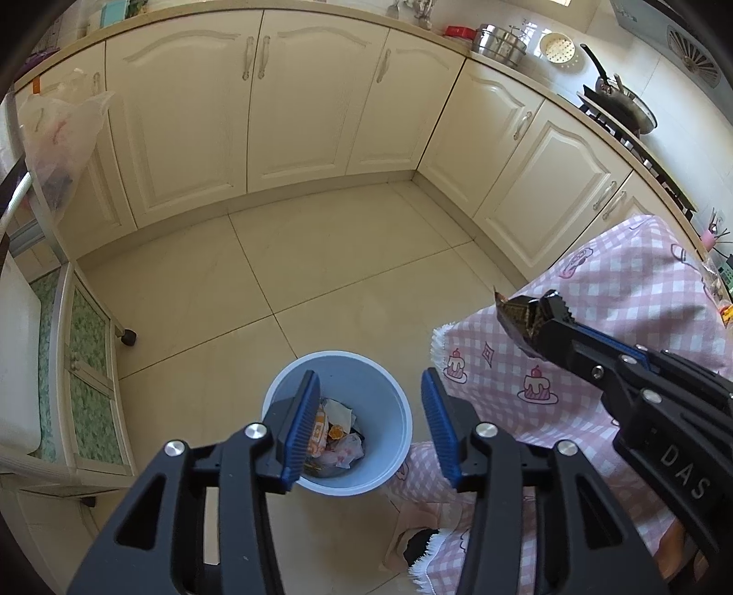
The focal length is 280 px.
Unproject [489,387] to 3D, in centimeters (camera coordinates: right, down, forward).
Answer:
(15.8, 10.7, 33.8)

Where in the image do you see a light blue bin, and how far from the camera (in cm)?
(393,430), 48.3 cm

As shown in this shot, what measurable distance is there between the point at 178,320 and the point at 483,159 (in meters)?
1.267

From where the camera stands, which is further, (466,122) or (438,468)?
(466,122)

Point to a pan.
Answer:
(627, 107)

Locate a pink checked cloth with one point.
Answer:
[618, 293]

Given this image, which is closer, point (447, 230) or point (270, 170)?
point (270, 170)

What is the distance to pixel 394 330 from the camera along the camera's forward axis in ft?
2.810

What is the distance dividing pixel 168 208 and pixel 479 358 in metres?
0.993

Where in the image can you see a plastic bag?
(59, 132)

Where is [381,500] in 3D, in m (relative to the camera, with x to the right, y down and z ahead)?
(0.031, 0.474, 0.570)

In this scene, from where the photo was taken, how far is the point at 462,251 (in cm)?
116.9

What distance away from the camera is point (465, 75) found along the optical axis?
85.3 cm

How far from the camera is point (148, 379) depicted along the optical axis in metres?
0.559

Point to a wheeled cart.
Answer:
(86, 365)

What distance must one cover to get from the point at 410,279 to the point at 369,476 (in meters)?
0.704

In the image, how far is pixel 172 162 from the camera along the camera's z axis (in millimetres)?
623

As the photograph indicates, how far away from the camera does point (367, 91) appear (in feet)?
2.600

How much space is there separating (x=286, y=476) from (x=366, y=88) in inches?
42.44

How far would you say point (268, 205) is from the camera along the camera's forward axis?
40.02 inches

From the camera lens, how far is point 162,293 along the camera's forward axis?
699mm

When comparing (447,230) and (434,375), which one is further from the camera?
(447,230)
